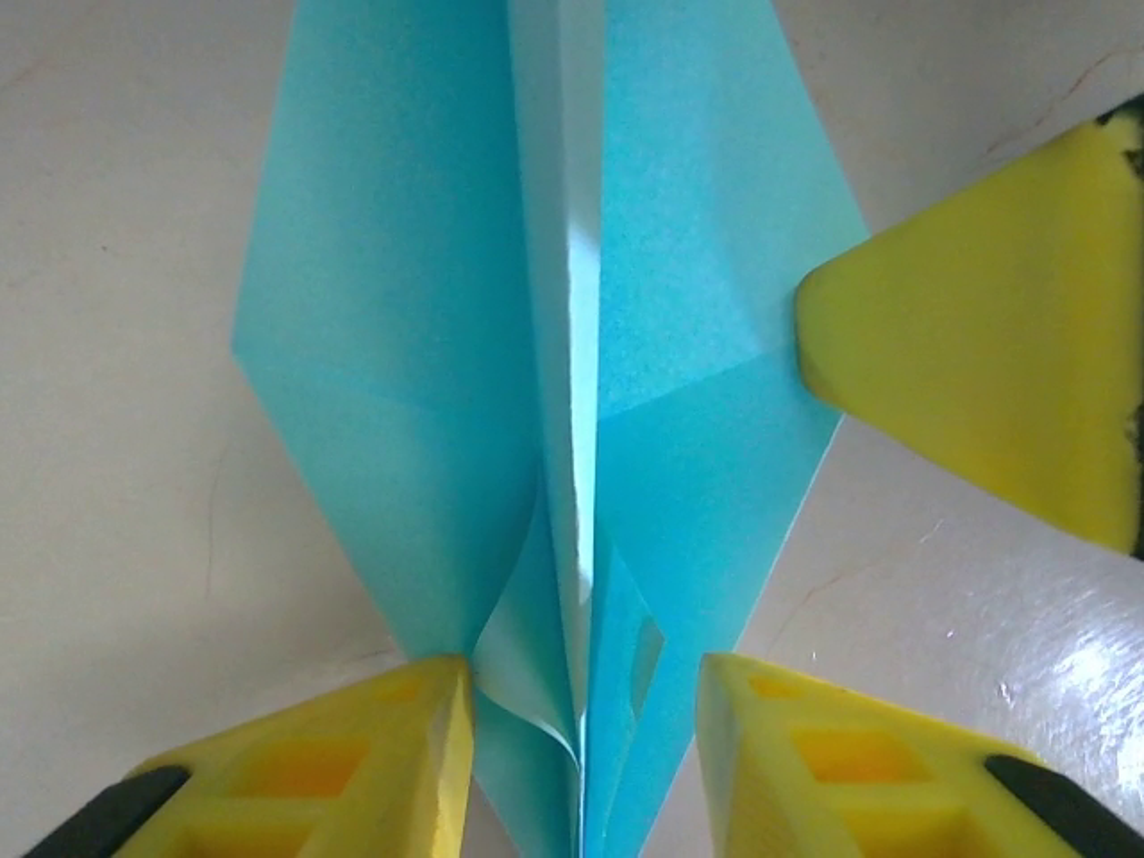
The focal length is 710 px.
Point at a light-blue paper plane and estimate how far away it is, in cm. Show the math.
Position in the image: (542, 218)
Edges: (244, 367), (822, 454)
Apparent size = sqrt((822 - 244)^2 + (454 - 367)^2) = 585 px
Physical size ≈ 10.0 cm
Depth = focal length * physical size / apparent size = 710 * 10.0 / 585 = 12.1 cm
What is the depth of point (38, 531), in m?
0.096
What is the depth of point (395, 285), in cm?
10.5
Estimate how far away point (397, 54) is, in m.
0.098
